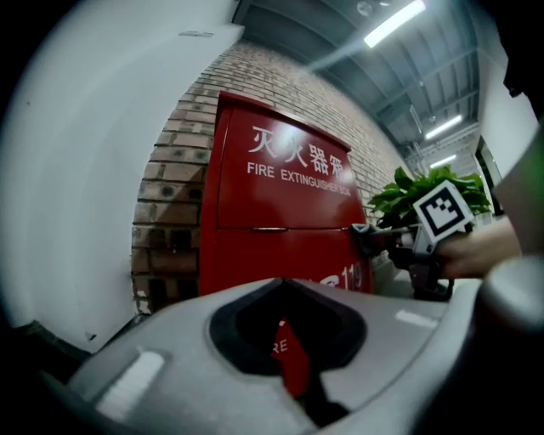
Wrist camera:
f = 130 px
How much larger is the depth of the spot at (x=178, y=177) than that of the spot at (x=263, y=155)? Give it in mm. -> 108mm
How far is the box located at (x=273, y=222) from me, looking through this camera? Give it in mm. -> 168mm
Compute the depth of the spot at (x=224, y=149) in camera coordinates. Give it in mm. -> 160mm
What is the distance between the box located at (x=273, y=222) and the spot at (x=178, y=177), measured point to point? Give it in mm. -> 318mm
So how far away from us is the spot at (x=291, y=232) in this picture? Give it in mm. -> 177mm
nearer the camera? the spot at (x=181, y=167) or the spot at (x=305, y=128) -> The spot at (x=305, y=128)
need distance the spot at (x=263, y=155) to the spot at (x=291, y=232)
Give it in mm. -> 125mm
How far into the scene is the spot at (x=345, y=102), counting from the camera? Give it in mm. -> 1229mm
